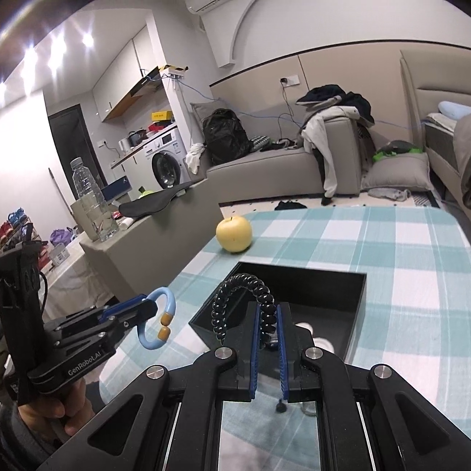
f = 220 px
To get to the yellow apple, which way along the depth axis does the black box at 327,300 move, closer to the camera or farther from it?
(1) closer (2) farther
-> (2) farther
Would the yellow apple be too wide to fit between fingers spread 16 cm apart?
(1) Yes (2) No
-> (2) No
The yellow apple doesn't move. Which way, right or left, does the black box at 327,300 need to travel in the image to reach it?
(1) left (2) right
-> (1) left
